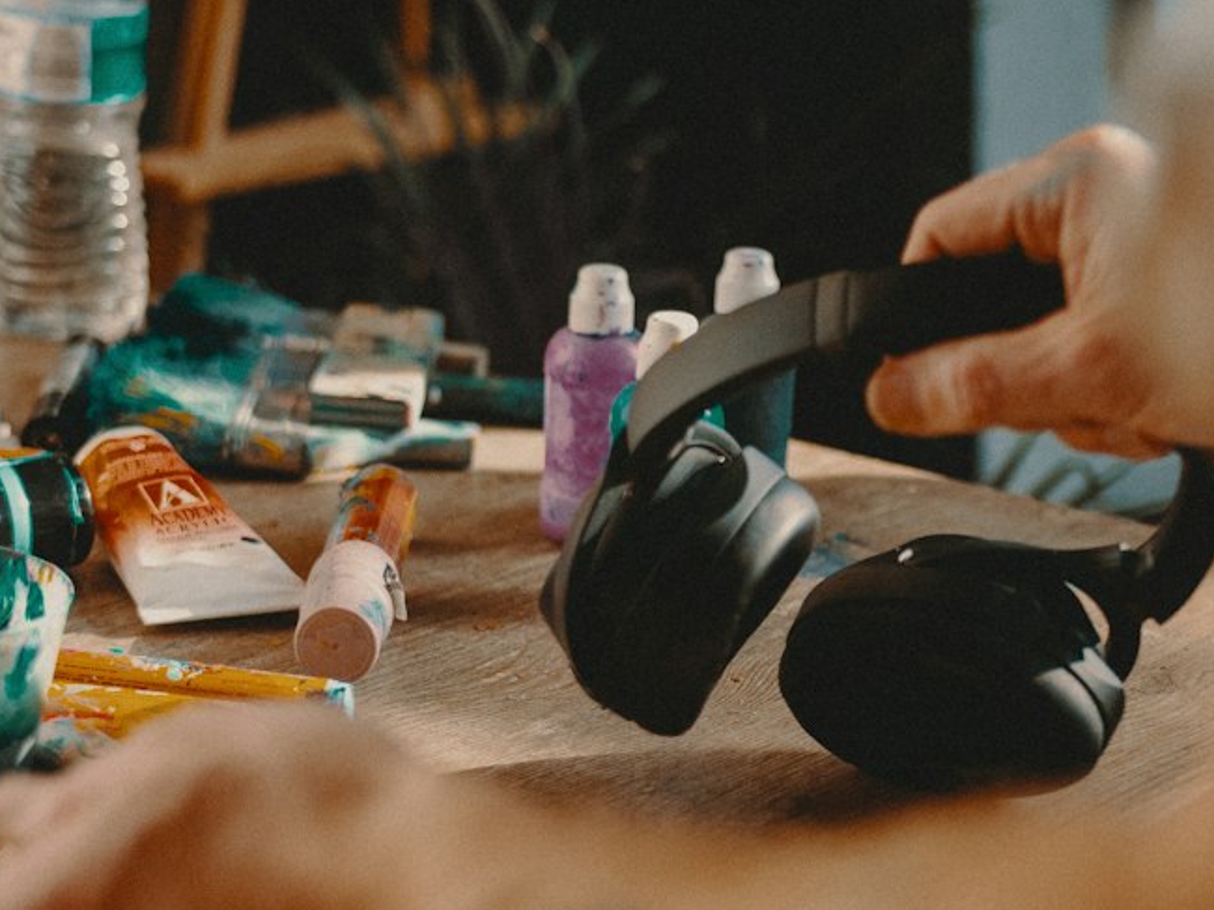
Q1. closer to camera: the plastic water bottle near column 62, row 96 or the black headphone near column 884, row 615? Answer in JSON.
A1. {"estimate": "black headphone"}

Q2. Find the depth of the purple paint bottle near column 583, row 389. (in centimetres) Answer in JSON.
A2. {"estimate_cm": 110.8}

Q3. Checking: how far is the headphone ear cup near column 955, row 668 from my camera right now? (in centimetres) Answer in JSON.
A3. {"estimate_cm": 92.5}

